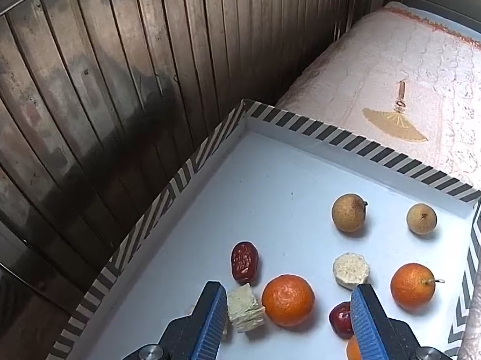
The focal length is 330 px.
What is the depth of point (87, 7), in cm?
13.7
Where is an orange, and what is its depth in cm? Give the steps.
Location: (286, 298)
Edges: (276, 277), (300, 323)
Span in the image = sqrt((300 - 276)^2 + (323 - 277)^2) = 52 px
True span: about 3.2 cm
Distance = focal length * true span / span in the image = 330 * 3.2 / 52 = 20.3 cm
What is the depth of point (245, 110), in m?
0.285
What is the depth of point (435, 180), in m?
0.249
